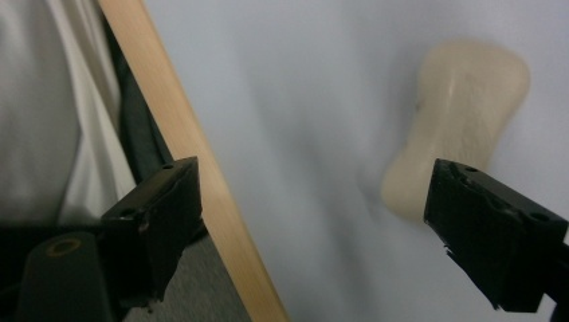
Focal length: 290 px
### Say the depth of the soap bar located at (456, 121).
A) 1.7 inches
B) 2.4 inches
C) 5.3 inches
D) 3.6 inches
C) 5.3 inches

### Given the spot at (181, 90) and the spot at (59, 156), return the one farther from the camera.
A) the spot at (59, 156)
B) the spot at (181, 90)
A) the spot at (59, 156)

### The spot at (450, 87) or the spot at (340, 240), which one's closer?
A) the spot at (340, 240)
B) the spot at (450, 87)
B) the spot at (450, 87)

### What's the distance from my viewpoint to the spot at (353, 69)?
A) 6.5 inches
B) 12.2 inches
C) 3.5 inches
A) 6.5 inches

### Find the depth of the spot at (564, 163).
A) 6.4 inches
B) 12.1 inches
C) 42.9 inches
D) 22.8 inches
A) 6.4 inches

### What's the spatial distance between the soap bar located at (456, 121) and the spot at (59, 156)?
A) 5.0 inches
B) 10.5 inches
B) 10.5 inches

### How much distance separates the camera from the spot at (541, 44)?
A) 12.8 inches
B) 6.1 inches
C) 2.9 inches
B) 6.1 inches

